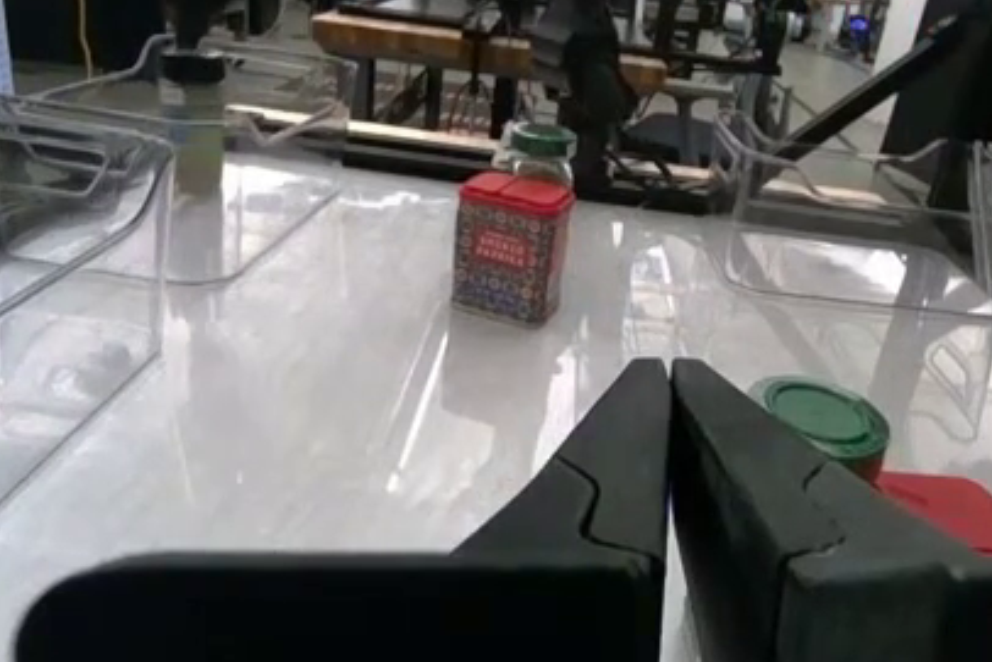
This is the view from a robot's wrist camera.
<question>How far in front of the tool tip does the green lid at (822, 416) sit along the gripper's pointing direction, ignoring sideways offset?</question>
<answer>4.4in.</answer>
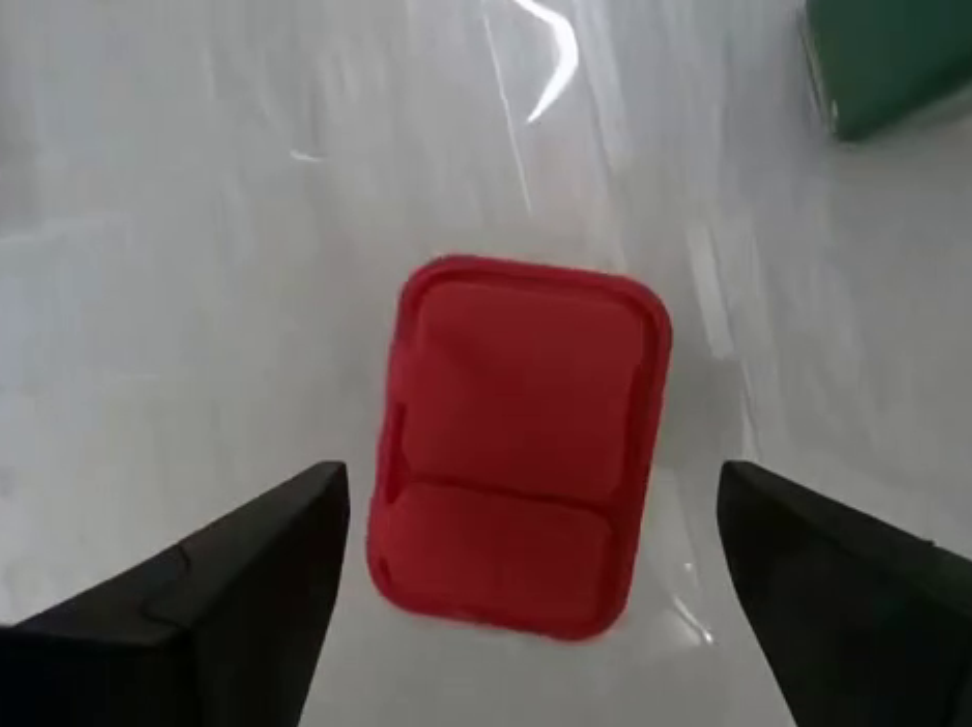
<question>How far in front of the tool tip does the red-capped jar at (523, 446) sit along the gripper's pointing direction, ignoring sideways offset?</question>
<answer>0.2in.</answer>
